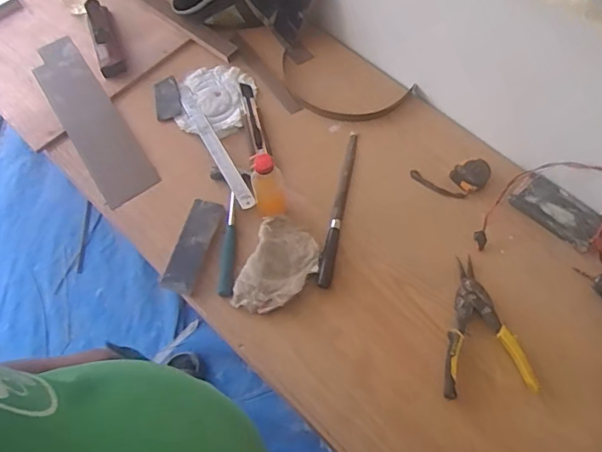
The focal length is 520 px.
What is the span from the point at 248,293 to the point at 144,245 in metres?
0.223

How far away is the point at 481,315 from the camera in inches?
33.01

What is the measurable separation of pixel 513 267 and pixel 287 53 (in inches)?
25.78

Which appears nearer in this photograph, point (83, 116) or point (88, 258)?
point (83, 116)

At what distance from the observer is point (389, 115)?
1.040 m

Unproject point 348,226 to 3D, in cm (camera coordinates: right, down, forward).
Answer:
(8.5, 0.1, 93.3)

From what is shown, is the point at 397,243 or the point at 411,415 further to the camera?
the point at 397,243

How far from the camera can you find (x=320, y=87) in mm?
1118

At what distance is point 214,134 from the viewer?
3.401ft

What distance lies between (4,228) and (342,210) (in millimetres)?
1307

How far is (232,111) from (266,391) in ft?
2.546

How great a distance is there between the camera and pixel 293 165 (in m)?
1.015

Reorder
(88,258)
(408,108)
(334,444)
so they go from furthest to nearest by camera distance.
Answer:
(88,258) → (408,108) → (334,444)

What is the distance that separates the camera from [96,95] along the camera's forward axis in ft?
3.640

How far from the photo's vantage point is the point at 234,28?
3.869ft

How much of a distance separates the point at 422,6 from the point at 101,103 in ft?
2.211

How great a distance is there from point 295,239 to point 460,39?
0.452 m

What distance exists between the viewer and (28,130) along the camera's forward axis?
1.042 metres

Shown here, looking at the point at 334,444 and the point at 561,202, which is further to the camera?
the point at 561,202

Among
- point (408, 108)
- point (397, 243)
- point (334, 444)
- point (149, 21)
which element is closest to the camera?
point (334, 444)

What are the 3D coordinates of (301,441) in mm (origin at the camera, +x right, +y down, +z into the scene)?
(1, 564, 1359)

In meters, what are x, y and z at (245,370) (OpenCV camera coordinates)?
(-0.155, 0.400, 1.441)

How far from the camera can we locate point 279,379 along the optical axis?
842 mm
